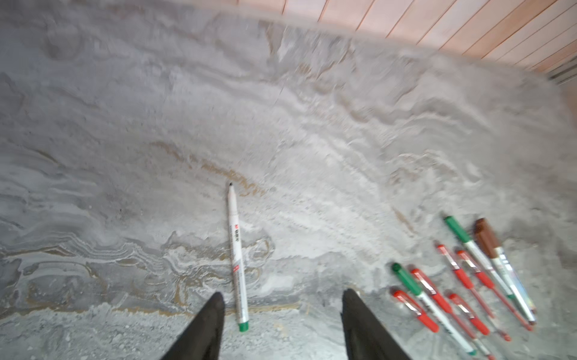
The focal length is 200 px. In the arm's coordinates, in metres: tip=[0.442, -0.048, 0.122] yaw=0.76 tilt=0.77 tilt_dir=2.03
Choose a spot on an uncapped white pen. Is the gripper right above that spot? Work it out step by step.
Uncapped white pen: at (236, 249)
Spot straight below the gripper: (248, 270)
Gap right in the image ≈ -0.013 m
Gap up in the image ≈ 0.019 m
Image right, in the arm's axes = (cos(yaw), sin(yaw)) = (cos(0.76), sin(0.76)) = (0.725, 0.689)
Image up, in the arm's axes = (-sin(yaw), cos(yaw)) = (-0.689, 0.725)
Move = gap right × image right + gap up × image up = -0.013 × (0.725, 0.689) + 0.019 × (-0.689, 0.725) = (-0.023, 0.005) m
Target = tip + move = (0.442, -0.048) + (-0.023, 0.005) = (0.419, -0.043) m
Length of the move = √((-0.023)² + 0.005²) = 0.024 m
Lined up (within 0.02 m)? 0.024 ≥ 0.02, so no
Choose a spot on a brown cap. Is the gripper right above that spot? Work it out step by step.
Brown cap: at (485, 237)
Spot straight below the gripper: (248, 270)
Gap right in the image ≈ 0.349 m
Gap up in the image ≈ 0.031 m
Image right, in the arm's axes = (cos(yaw), sin(yaw)) = (cos(0.76), sin(0.76)) = (0.725, 0.689)
Image up, in the arm's axes = (-sin(yaw), cos(yaw)) = (-0.689, 0.725)
Move = gap right × image right + gap up × image up = 0.349 × (0.725, 0.689) + 0.031 × (-0.689, 0.725) = (0.232, 0.263) m
Target = tip + move = (0.442, -0.048) + (0.232, 0.263) = (0.674, 0.215) m
Length of the move = √(0.232² + 0.263²) = 0.351 m
Lined up (within 0.02 m)? 0.351 ≥ 0.02, so no
